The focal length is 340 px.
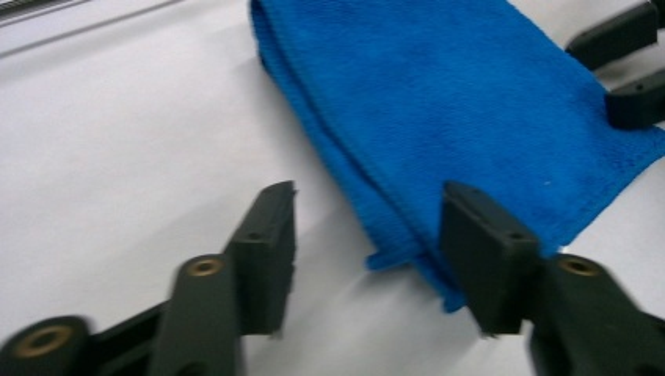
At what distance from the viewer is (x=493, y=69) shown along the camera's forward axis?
17.0 cm

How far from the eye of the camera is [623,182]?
0.14m

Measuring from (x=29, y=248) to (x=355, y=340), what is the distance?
11.7 cm

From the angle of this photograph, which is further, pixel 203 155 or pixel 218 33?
pixel 218 33

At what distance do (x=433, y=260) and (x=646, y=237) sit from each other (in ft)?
0.41

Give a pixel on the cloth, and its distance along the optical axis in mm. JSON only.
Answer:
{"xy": [471, 118], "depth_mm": 149}

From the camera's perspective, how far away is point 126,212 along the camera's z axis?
0.416 feet

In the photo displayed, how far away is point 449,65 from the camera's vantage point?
167 mm

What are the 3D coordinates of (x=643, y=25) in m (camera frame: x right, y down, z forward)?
(0.163, -0.085, 0.178)

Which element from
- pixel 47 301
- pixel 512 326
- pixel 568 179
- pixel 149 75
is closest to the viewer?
pixel 512 326

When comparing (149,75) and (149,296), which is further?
(149,75)

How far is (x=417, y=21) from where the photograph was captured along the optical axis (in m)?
0.18

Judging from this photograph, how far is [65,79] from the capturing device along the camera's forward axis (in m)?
0.15

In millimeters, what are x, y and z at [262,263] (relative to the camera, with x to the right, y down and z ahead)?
(-14, 15, 69)

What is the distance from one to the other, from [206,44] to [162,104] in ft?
0.14

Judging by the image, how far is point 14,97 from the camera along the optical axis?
142mm

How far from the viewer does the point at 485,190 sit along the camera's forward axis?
0.413ft

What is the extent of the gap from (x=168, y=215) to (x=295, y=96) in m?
0.07
